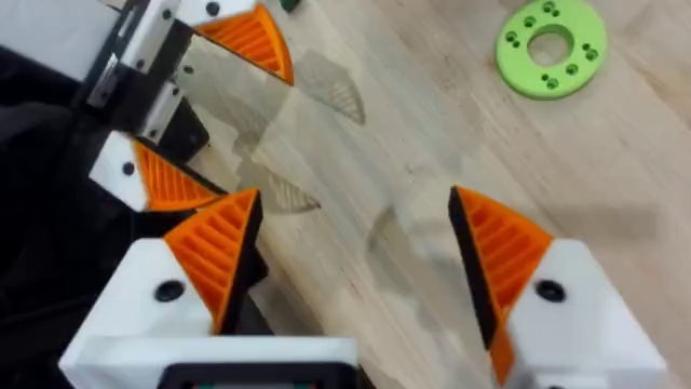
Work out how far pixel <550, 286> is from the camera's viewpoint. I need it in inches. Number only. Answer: 4.2
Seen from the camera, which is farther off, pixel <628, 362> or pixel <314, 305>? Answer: pixel <314, 305>
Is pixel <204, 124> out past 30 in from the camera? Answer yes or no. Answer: No
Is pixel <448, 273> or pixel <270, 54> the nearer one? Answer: pixel <270, 54>
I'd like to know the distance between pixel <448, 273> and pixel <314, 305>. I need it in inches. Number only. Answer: 5.9
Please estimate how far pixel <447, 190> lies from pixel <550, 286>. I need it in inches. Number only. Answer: 11.6
